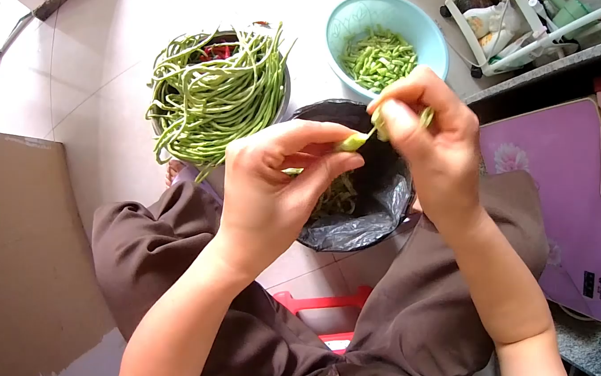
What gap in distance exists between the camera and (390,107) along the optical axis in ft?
0.538

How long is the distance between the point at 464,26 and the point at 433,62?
0.750ft

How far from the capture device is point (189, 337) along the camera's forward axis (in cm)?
18.8

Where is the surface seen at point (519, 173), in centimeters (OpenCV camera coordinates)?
(33.8, -2.8, 32.4)

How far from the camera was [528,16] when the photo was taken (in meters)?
0.401

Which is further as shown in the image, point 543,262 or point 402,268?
point 402,268

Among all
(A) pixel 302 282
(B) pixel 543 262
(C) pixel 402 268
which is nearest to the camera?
(B) pixel 543 262

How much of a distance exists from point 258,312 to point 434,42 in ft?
2.607

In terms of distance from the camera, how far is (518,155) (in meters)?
0.467

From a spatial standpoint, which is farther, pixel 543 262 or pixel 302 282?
pixel 302 282

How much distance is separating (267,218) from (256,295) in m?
0.338

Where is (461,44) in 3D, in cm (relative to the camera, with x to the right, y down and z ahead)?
(53.9, -50.9, 72.9)

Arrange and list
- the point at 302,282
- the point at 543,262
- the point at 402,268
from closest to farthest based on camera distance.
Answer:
the point at 543,262 < the point at 402,268 < the point at 302,282

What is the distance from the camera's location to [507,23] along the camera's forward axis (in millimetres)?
529

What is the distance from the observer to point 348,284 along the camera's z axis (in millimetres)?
715

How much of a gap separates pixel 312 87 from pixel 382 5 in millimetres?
330

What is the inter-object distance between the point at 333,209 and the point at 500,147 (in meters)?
0.449

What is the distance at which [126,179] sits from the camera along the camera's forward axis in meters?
0.727

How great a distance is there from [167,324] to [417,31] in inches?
33.74

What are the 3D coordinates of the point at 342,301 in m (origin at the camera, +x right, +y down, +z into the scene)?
(0.109, 0.299, 0.672)

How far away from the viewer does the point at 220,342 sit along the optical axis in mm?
308

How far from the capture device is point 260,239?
6.70 inches
